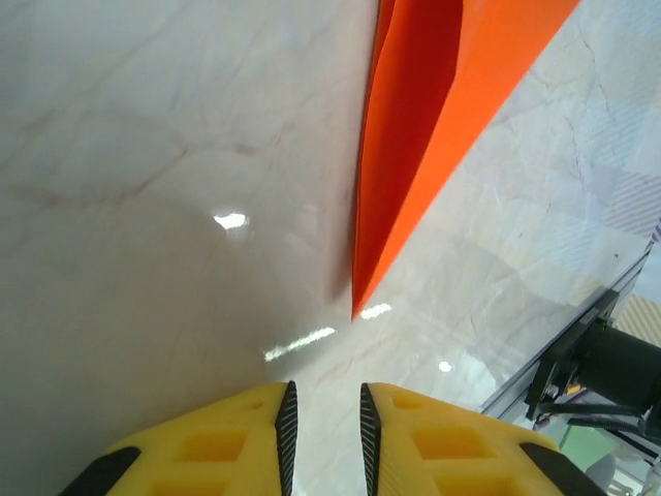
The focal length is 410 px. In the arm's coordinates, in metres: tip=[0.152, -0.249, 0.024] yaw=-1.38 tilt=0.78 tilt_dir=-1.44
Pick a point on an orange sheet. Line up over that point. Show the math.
Orange sheet: pixel (450, 59)
Going straight down, the gripper lands at: (297, 378)
Offset right in the picture ≈ 0.026 m
Offset up in the picture ≈ 0.070 m
Picture right, in the arm's axes = (cos(yaw), sin(yaw)) = (cos(-1.38), sin(-1.38)) = (0.190, -0.982)
Picture up, in the arm's axes = (-sin(yaw), cos(yaw)) = (0.982, 0.190)
Move = offset right * picture right + offset up * picture up = 0.026 * (0.190, -0.982) + 0.070 * (0.982, 0.190) = (0.074, -0.012) m
New position = tip + move = (0.152, -0.249) + (0.074, -0.012) = (0.226, -0.261) m
Distance to move = sqrt(0.074^2 + (-0.012)^2) = 0.075 m
Lined up before the move (within 0.02 m)? 0.075 >= 0.02, so no
